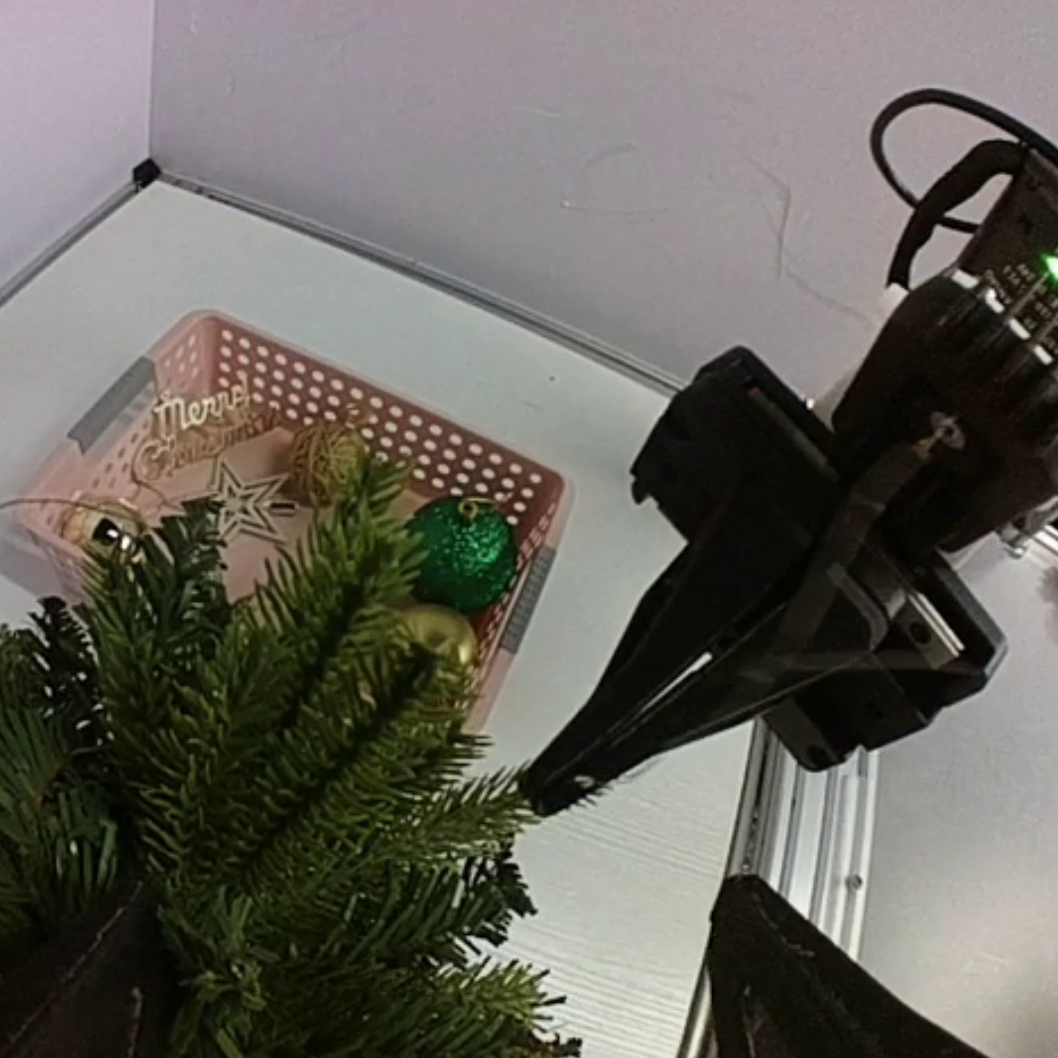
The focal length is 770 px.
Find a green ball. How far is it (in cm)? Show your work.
Pixel: (465, 538)
Opposite edges: (458, 496), (469, 613)
Span in the image = √((469 − 458)² + (613 − 496)²) = 118 px
Actual span ≈ 7.4 cm
Depth = focal length × actual span / span in the image = 770 × 7.4 / 118 = 48.3 cm
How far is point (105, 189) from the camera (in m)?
0.69
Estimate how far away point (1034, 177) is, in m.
0.14
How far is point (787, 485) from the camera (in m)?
0.15
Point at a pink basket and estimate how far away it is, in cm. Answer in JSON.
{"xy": [209, 356], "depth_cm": 53.5}
